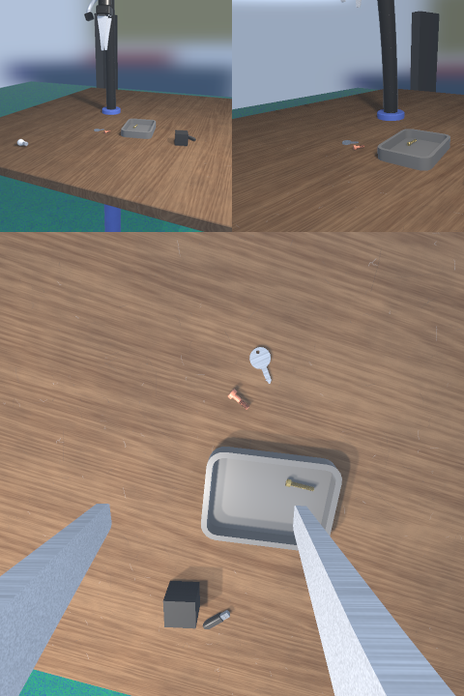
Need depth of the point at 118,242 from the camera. ~36.2cm.
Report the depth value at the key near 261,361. ~38.8cm.
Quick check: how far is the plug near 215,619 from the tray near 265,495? ~19.7cm.
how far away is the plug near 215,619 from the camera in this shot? ~49.0cm.
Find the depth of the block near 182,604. ~44.8cm.
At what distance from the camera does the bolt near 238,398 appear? ~39.7cm.
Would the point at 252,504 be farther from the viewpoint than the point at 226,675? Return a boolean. False
